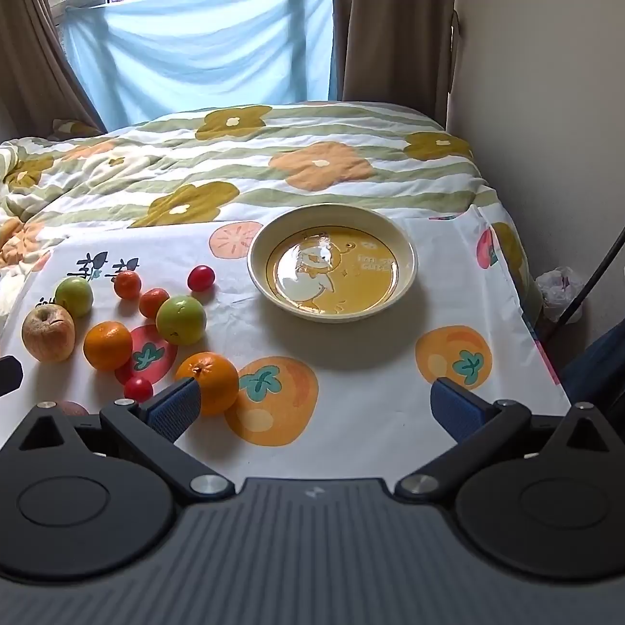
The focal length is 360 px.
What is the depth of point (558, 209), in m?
0.802
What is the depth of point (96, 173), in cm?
101.3
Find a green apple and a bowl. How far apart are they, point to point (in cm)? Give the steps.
Green apple: pixel (181, 319), depth ≈ 34.7 cm
Bowl: pixel (328, 263), depth ≈ 44.6 cm
Offset across the image ≈ 16.5 cm
Depth offset = 44.6 - 34.7 = 9.9 cm
Total distance = √(offset across the image² + depth offset²) = √(16.5² + 9.9²) = 19.2 cm
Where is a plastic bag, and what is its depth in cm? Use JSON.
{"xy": [560, 285], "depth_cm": 76.6}
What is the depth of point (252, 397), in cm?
33.5
